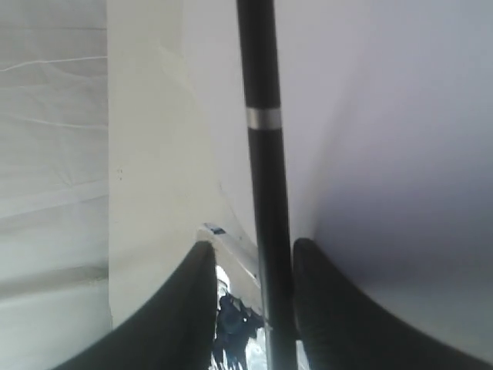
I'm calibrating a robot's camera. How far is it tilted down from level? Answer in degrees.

27

